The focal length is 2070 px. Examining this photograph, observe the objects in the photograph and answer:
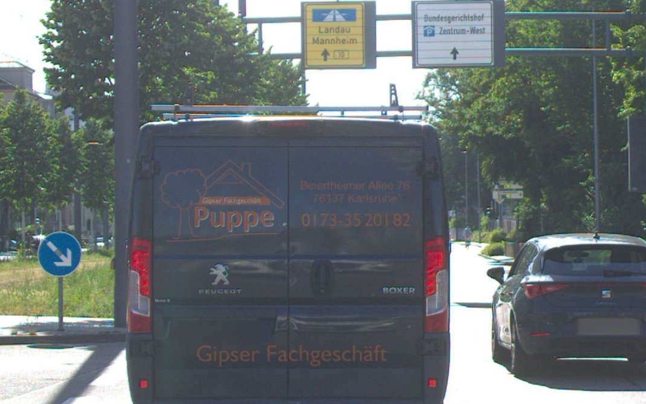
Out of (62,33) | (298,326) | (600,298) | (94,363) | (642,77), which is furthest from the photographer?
(642,77)

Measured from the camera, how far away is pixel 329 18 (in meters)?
52.2

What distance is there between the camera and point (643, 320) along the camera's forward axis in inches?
774

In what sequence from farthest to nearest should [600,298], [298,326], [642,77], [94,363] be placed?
[642,77] → [94,363] → [600,298] → [298,326]

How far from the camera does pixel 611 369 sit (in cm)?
2177

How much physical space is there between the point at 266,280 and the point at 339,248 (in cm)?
48

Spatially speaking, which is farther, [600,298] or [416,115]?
[600,298]

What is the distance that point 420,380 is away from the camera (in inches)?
490

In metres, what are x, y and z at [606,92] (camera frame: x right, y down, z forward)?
(9.57, -3.67, 69.85)

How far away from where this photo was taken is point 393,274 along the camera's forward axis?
40.9ft

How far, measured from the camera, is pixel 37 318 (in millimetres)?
31545

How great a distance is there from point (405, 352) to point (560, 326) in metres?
7.65

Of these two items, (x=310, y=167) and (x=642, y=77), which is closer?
(x=310, y=167)

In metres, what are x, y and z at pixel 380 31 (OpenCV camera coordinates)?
(1.45, -4.25, 52.22)

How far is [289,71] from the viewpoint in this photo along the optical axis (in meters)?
57.3

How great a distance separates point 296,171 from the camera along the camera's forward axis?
41.0ft

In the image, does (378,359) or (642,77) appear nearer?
(378,359)

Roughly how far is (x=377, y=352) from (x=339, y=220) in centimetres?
82

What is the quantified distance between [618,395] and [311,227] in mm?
6424

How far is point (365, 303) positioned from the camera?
41.2ft

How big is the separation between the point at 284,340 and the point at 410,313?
2.58ft

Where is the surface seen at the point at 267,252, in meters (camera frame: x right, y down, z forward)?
(-0.34, 0.30, 12.49)

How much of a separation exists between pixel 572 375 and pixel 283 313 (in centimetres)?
879
